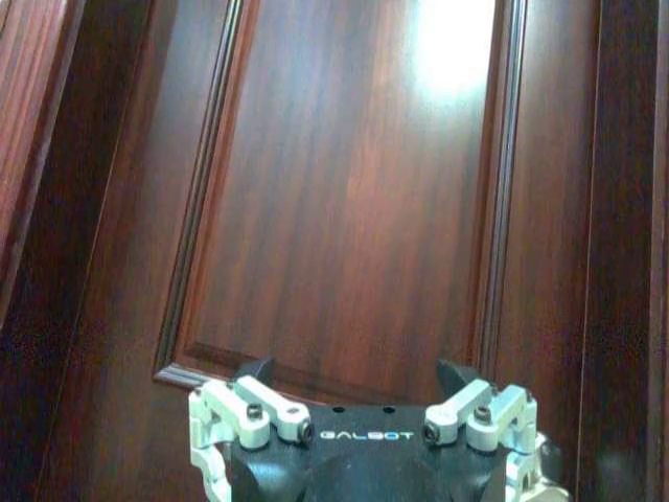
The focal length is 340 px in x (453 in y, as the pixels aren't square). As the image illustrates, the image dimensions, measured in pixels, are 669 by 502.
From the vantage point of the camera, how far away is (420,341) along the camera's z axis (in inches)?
17.67

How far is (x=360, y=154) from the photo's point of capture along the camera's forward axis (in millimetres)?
483

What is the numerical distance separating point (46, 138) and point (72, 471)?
293mm

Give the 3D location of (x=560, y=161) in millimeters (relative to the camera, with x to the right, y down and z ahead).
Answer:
(314, -101, 477)

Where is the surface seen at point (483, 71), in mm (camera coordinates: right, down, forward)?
(214, -204, 498)

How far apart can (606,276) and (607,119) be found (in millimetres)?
164

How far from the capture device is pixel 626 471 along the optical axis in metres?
0.362

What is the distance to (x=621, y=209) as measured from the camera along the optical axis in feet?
1.366

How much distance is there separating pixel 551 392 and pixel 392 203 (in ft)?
0.900

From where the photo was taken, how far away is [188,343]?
445mm

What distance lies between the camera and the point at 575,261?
458 mm

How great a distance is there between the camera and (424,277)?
0.460 metres

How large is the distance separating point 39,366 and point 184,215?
0.202 m

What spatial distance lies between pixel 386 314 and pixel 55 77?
431 mm

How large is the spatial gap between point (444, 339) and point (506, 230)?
14.2 cm

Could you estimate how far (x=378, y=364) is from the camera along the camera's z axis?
17.53 inches

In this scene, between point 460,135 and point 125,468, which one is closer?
point 125,468

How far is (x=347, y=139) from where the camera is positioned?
486mm

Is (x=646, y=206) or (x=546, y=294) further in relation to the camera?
(x=546, y=294)

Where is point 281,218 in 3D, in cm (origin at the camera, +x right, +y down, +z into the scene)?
(-7.7, -4.0, 47.0)
